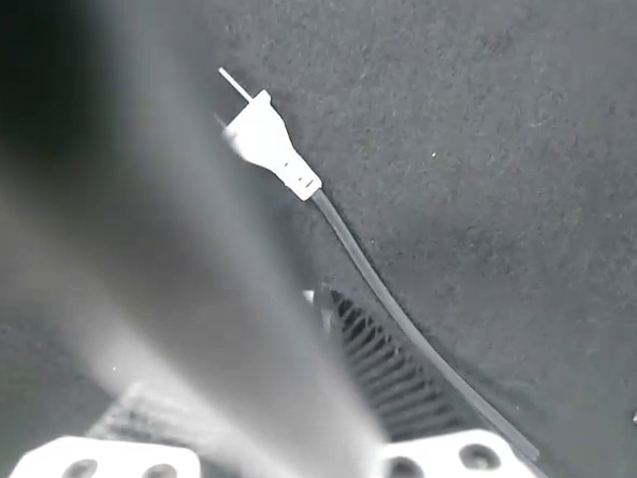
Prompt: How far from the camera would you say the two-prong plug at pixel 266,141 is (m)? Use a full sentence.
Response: Looking through the camera, the two-prong plug at pixel 266,141 is about 0.176 m away.

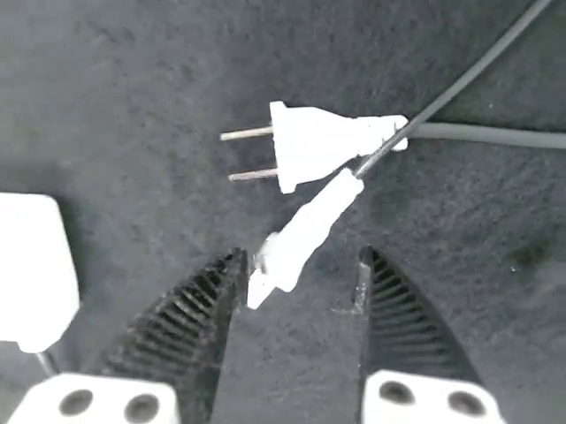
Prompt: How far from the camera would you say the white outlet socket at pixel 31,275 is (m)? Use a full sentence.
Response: Looking through the camera, the white outlet socket at pixel 31,275 is about 0.137 m away.

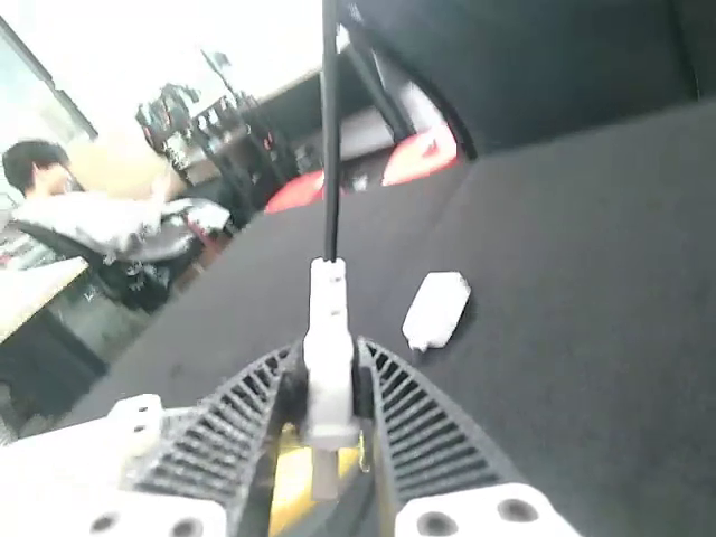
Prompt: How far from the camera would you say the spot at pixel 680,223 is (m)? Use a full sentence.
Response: Looking through the camera, the spot at pixel 680,223 is about 0.281 m away.

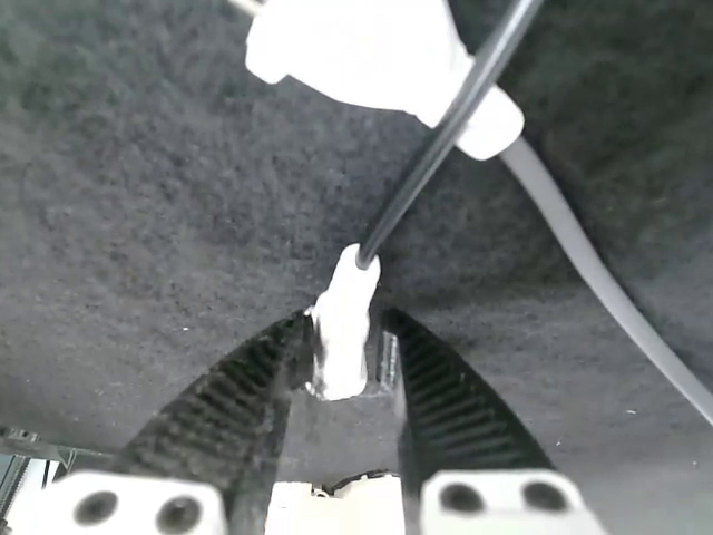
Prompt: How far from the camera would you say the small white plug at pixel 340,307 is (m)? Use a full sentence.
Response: Looking through the camera, the small white plug at pixel 340,307 is about 0.115 m away.

